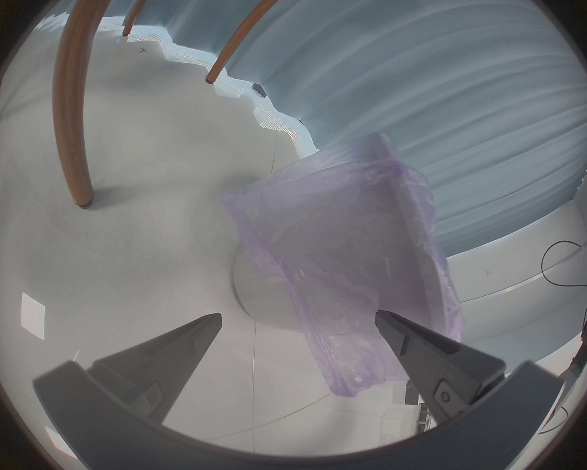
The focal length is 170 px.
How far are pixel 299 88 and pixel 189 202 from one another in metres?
0.448

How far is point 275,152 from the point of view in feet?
1.444

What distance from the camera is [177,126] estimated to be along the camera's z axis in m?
0.236

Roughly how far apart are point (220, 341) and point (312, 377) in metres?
0.212

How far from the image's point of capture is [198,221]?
22.8 cm

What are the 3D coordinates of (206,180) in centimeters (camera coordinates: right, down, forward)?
(-14.9, -9.2, 25.7)

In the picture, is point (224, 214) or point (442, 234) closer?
point (224, 214)

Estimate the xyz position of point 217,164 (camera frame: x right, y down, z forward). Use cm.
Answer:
(-14.3, -13.2, 28.4)

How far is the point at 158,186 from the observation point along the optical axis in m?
0.193

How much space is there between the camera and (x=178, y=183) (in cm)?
21.8

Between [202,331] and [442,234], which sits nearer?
[202,331]

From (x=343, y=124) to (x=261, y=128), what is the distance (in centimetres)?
27.8

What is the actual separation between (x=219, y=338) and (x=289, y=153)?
1.657ft

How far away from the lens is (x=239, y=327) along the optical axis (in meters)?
0.217

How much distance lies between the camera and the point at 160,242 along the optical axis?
0.179 metres

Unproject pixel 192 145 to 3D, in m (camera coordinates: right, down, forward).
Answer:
(-0.185, -0.164, 0.253)

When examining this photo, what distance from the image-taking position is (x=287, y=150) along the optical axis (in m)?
0.489

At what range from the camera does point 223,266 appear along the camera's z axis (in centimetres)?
23.7

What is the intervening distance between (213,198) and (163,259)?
0.419 feet

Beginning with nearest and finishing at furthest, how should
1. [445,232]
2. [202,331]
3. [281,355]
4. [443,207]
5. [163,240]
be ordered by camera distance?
1. [202,331]
2. [163,240]
3. [281,355]
4. [443,207]
5. [445,232]

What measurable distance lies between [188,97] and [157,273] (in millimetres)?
378

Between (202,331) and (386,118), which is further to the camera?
(386,118)

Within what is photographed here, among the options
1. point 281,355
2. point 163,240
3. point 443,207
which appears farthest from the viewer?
point 443,207
